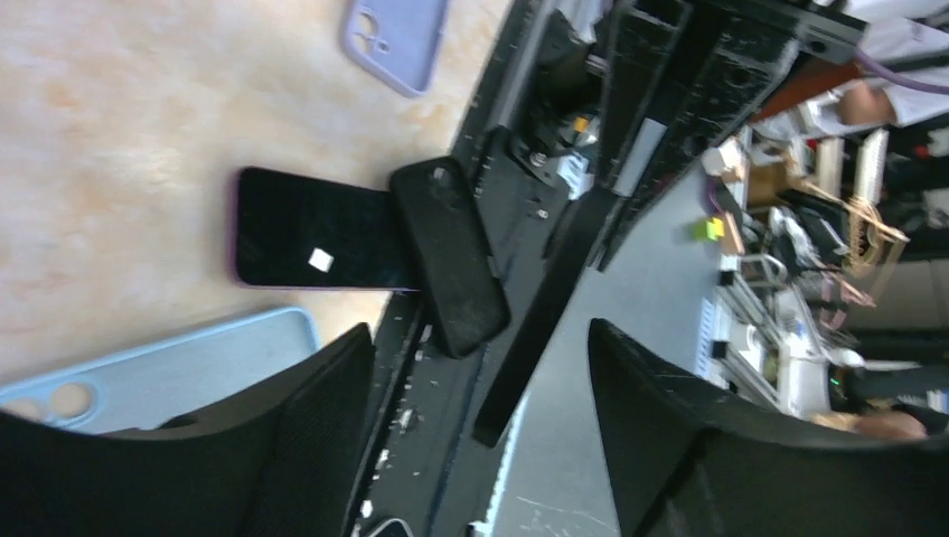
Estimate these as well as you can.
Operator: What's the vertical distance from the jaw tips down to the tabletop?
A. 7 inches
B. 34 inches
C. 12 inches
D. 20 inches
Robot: A.
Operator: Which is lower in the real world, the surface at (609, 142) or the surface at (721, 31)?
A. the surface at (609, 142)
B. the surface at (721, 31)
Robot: A.
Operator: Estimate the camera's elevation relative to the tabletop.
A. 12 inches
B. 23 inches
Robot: A.
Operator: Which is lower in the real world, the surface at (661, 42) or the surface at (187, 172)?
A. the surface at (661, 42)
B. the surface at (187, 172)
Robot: B.
